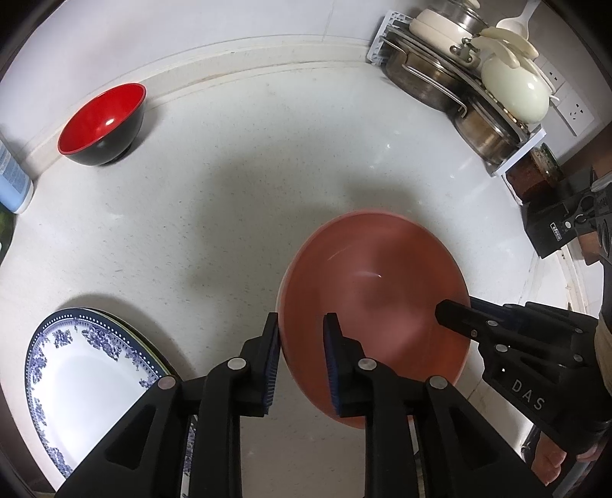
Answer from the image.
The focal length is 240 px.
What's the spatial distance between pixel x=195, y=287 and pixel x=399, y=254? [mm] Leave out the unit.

154

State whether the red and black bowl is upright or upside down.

Upright

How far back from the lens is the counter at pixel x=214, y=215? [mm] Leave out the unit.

193

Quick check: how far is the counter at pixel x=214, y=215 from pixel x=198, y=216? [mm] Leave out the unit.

15

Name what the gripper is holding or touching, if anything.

A pink bowl

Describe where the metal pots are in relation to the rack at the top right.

The metal pots are on and under the rack.

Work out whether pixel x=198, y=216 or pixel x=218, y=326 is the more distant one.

pixel x=198, y=216

